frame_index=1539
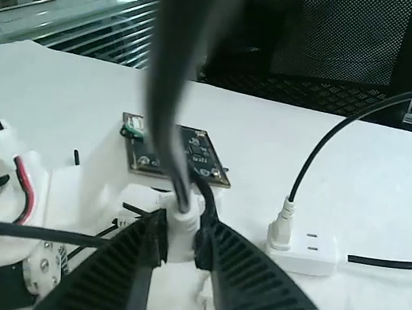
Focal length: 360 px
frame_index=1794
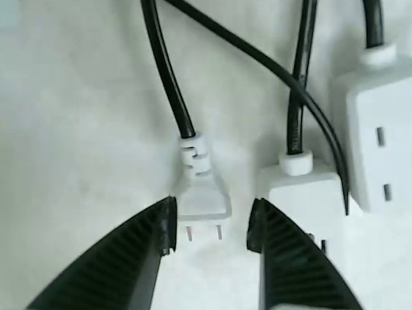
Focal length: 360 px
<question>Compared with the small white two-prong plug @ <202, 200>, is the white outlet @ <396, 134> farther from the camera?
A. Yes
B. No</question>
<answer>B</answer>
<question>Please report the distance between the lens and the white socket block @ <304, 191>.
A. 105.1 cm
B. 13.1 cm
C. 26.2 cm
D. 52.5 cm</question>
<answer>B</answer>
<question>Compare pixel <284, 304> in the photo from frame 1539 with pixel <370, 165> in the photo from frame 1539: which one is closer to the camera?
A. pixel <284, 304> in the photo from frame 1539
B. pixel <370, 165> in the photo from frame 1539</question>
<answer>A</answer>
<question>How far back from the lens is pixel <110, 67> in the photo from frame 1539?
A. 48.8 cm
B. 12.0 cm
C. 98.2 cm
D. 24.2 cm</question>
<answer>A</answer>
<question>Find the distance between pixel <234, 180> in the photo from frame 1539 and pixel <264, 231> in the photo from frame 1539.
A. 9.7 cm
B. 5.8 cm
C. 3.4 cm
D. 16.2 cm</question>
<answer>B</answer>
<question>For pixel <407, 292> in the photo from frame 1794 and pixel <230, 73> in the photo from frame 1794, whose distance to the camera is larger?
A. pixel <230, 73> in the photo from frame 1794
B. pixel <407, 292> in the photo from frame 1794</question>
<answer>B</answer>
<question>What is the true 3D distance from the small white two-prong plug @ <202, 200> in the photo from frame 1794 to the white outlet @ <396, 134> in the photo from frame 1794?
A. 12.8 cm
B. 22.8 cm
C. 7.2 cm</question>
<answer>C</answer>
